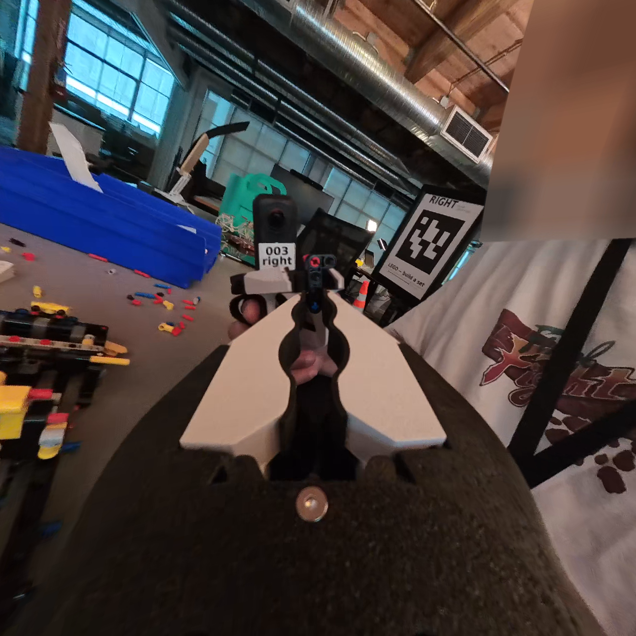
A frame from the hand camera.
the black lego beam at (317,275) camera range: 5.5 inches
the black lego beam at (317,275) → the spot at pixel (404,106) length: 159.3 inches
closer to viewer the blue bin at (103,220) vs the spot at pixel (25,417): the spot at pixel (25,417)
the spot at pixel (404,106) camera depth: 124.6 inches
